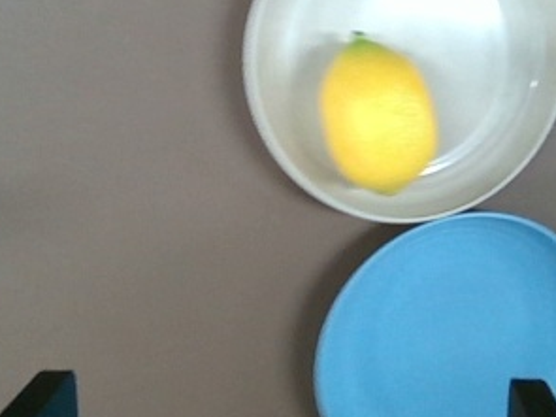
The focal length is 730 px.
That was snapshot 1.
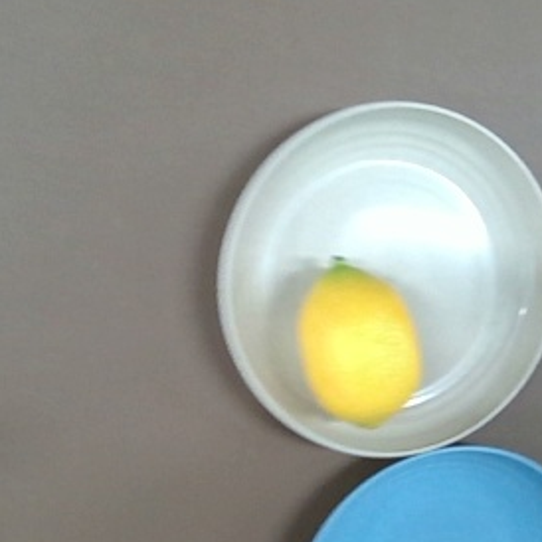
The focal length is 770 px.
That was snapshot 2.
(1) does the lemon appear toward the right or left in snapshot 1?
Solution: right
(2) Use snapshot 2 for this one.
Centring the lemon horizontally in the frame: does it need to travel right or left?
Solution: left
